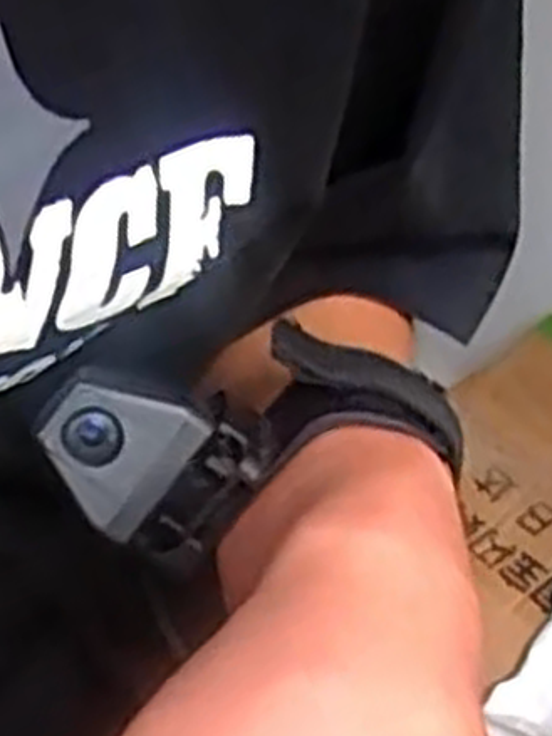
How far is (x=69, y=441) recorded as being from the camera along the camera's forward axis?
246 mm

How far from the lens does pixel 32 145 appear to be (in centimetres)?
22.3

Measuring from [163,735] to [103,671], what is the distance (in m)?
0.179

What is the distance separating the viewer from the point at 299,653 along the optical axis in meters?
0.174

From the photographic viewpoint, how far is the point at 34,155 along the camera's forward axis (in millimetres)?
225

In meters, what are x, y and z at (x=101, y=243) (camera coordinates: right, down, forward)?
(-0.034, -0.024, 0.249)

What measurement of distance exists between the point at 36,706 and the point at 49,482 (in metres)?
0.071

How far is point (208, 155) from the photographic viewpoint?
26.2 cm

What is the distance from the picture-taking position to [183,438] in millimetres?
247

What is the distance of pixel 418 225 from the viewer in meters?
0.325

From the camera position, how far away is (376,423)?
0.259m

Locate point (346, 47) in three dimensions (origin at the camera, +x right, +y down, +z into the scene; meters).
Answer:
(0.016, -0.067, 0.269)

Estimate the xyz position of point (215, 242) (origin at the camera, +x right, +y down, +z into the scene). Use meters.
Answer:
(-0.013, -0.027, 0.274)

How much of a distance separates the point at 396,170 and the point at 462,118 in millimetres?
32

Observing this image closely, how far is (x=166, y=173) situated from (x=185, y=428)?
0.169 feet

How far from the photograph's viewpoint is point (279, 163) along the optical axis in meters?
0.274

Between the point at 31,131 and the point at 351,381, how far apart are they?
0.282 feet
